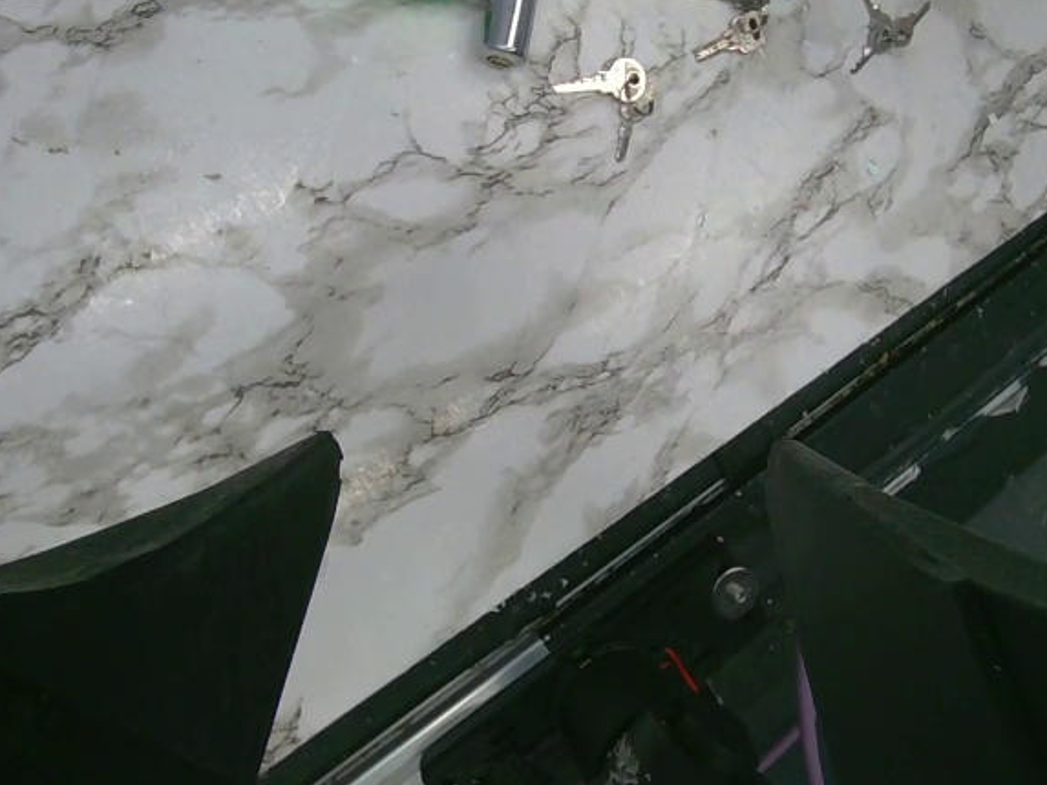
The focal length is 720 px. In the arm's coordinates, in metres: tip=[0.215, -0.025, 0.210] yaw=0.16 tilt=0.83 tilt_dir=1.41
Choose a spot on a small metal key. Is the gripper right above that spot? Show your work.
Small metal key: at (742, 37)
Going straight down, the gripper lands at: (430, 370)
Error right in the picture ≈ 0.159 m
Error up in the picture ≈ 0.166 m
Picture right, in the arm's axes = (cos(yaw), sin(yaw)) = (cos(0.16), sin(0.16)) = (0.987, 0.159)
Picture up, in the arm's axes = (-sin(yaw), cos(yaw)) = (-0.159, 0.987)
Move = error right · picture right + error up · picture up = 0.159 · (0.987, 0.159) + 0.166 · (-0.159, 0.987) = (0.131, 0.189) m
New position = tip + move = (0.215, -0.025) + (0.131, 0.189) = (0.346, 0.164) m
Distance to move = √(0.131² + 0.189²) = 0.230 m
Lined up (within 0.02 m)? 0.230 ≥ 0.02, so no
